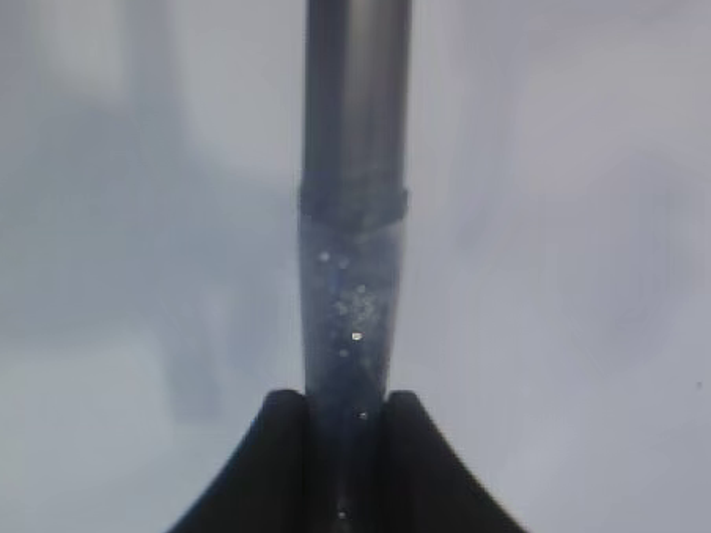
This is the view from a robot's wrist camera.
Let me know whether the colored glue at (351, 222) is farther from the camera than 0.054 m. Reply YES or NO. YES.
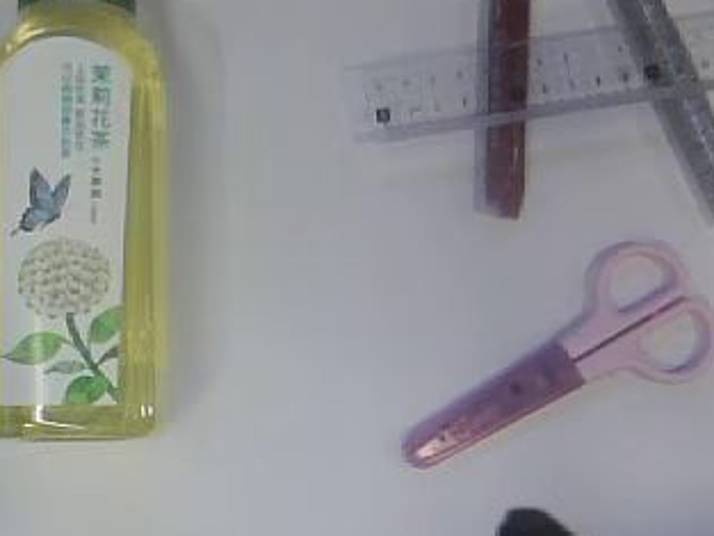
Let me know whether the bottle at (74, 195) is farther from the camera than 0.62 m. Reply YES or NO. NO.
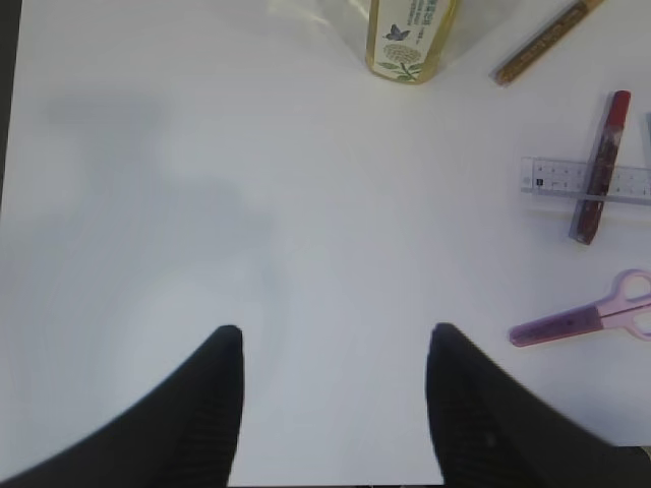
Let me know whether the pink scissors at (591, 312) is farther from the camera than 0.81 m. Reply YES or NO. NO.
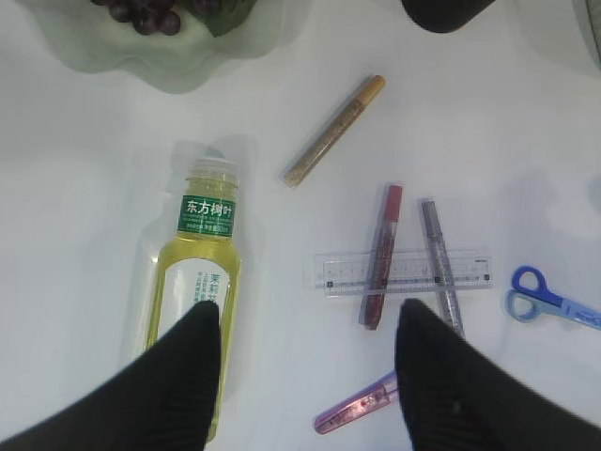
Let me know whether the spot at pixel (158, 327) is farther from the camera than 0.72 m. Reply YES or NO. NO.
